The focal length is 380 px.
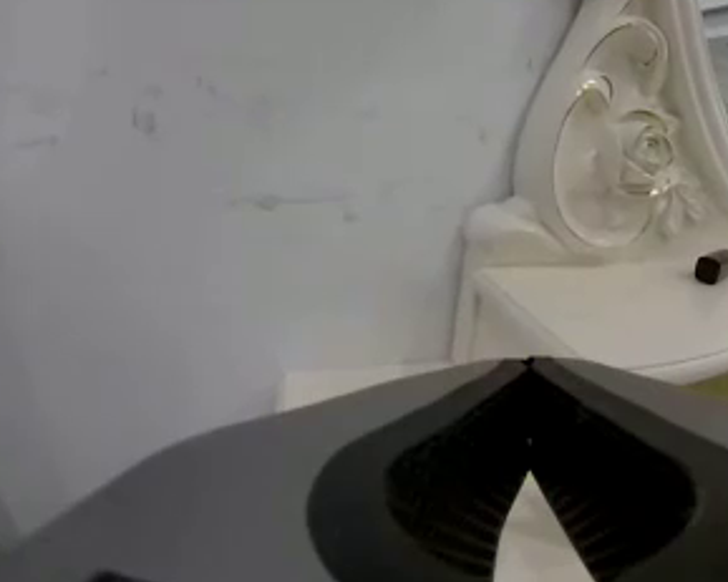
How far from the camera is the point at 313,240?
0.880 feet

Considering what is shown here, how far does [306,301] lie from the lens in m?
0.28

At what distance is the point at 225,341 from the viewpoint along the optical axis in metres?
0.29

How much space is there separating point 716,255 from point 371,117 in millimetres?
298

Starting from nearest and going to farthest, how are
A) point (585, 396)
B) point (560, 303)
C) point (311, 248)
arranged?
point (585, 396) → point (560, 303) → point (311, 248)

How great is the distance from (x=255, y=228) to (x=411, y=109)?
0.424 feet

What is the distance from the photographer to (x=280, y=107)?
0.23 metres

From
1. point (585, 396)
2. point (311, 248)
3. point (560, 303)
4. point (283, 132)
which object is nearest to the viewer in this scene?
point (585, 396)

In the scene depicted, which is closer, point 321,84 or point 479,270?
point 321,84

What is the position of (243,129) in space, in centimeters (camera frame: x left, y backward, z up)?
(8.1, -23.6, 9.4)

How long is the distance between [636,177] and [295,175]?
0.24m

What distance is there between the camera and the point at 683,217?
0.862 ft

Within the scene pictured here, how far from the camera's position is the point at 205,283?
27.4cm

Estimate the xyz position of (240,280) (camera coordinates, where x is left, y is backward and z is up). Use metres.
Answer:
(0.082, -0.275, 0.005)

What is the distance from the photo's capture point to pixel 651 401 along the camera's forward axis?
0.232ft

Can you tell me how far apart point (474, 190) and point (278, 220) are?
13.7 centimetres

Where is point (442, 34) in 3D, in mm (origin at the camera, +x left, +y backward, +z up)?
(-42, -217, 172)

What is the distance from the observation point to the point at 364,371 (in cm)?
30.7

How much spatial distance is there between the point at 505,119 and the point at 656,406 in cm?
23.6

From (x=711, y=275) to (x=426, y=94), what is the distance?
26.5 centimetres

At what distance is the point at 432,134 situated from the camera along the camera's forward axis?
24.6 centimetres

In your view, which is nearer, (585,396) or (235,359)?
(585,396)

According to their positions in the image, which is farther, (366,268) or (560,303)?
(366,268)
